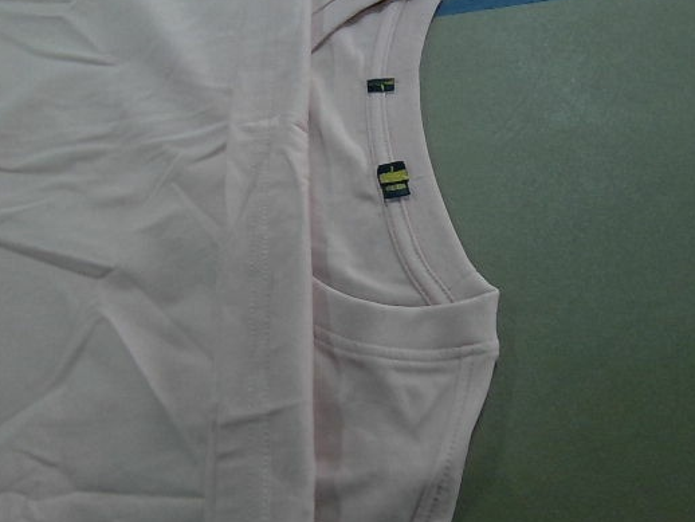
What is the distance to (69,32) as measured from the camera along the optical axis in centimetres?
32.9

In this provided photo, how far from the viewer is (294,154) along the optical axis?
0.269 meters

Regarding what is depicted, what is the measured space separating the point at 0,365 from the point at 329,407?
0.463ft

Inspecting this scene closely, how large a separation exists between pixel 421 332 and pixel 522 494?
2.55 inches

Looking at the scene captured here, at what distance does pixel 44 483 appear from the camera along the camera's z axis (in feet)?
0.785

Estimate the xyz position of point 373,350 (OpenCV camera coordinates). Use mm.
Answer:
(10, 34, 235)

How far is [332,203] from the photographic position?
265mm

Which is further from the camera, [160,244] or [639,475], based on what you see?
[160,244]

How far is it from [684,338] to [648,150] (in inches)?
3.06

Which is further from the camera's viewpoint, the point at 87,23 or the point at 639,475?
the point at 87,23

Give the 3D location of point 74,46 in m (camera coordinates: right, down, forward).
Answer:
(-0.144, -0.113, 0.325)

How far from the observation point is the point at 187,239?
0.882ft

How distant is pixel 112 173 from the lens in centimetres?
28.9

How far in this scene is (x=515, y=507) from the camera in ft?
0.689

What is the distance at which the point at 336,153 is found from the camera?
10.77 inches

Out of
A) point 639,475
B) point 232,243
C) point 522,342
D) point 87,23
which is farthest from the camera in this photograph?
point 87,23

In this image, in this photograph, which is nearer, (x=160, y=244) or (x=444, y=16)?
(x=160, y=244)

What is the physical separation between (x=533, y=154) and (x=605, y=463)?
12.2 cm

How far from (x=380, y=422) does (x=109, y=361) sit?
11.3 centimetres

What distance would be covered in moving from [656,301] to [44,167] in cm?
27.4

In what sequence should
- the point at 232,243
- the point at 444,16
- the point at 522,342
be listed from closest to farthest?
the point at 522,342 → the point at 232,243 → the point at 444,16

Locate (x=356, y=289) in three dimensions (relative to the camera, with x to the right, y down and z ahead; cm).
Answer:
(0.3, 1.1, 24.8)

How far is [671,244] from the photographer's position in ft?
0.764
